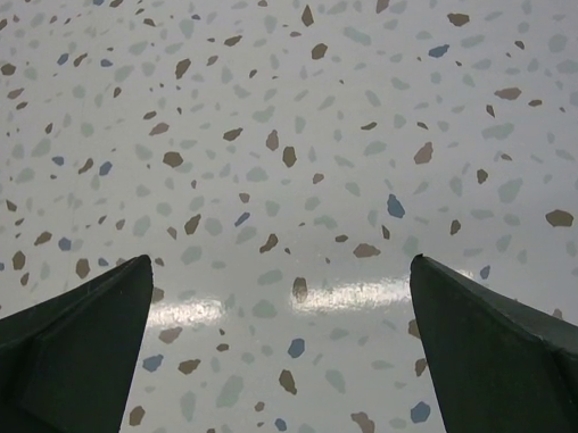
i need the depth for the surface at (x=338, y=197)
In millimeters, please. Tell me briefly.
The surface at (x=338, y=197) is at a depth of 380 mm.
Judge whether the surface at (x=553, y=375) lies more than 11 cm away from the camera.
No
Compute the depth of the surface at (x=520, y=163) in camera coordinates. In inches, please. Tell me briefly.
The distance from the camera to the surface at (x=520, y=163) is 14.1 in.
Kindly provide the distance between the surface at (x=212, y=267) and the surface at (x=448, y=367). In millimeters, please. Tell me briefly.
The estimated distance from the surface at (x=448, y=367) to the surface at (x=212, y=267) is 287 mm.
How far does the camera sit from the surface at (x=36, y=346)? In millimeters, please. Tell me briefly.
The distance from the camera to the surface at (x=36, y=346) is 79 mm.
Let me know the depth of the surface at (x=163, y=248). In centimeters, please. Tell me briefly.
The estimated depth of the surface at (x=163, y=248) from the camera is 39.6 cm.
